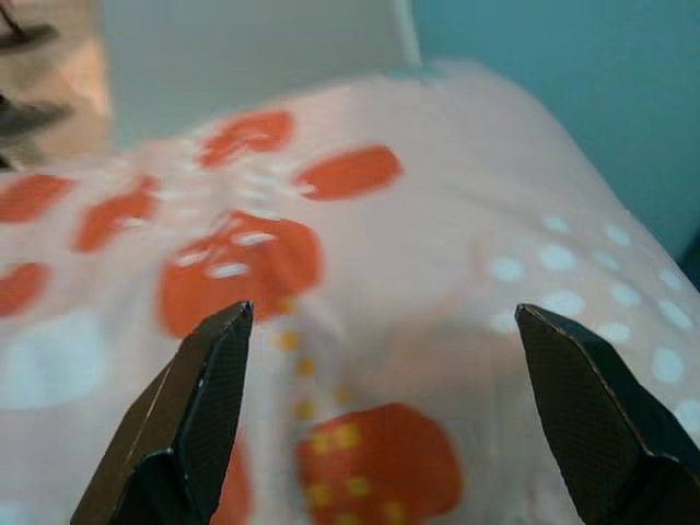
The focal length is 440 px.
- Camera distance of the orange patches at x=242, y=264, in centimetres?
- approximately 18.4 cm
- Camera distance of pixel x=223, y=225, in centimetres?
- approximately 20.7 cm
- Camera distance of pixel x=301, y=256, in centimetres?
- approximately 18.1 cm
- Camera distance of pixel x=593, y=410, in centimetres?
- approximately 7.9 cm
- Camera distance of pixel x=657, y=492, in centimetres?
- approximately 7.0 cm
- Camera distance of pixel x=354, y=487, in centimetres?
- approximately 13.7 cm
